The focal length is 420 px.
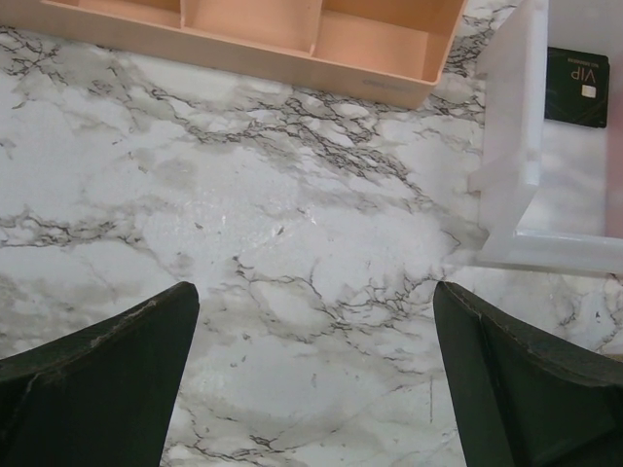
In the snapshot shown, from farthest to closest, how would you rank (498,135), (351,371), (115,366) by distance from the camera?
(351,371) > (498,135) > (115,366)

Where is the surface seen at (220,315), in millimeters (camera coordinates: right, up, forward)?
(-61, -55, 286)

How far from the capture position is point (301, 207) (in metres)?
0.295

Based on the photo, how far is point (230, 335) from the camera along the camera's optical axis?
28.5cm

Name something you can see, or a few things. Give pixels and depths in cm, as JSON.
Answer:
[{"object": "black card", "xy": [576, 88], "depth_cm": 30.6}, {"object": "white bin", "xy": [516, 146], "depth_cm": 23.1}]

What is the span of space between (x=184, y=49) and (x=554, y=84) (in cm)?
26.8

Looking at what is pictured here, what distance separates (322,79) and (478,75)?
12.1 cm

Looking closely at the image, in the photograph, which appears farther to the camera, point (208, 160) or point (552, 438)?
point (208, 160)

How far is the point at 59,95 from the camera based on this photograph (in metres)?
0.295

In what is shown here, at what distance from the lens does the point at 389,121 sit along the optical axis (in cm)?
30.3

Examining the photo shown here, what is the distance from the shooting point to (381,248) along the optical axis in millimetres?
295

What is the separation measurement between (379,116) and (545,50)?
113mm

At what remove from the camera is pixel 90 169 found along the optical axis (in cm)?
29.1

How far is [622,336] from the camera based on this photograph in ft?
0.971

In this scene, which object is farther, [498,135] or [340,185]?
[340,185]

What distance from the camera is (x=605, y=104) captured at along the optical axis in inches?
12.07

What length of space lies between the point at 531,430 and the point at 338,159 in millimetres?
242

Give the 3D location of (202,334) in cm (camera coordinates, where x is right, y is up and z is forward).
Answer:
(-7.2, -6.7, 28.4)
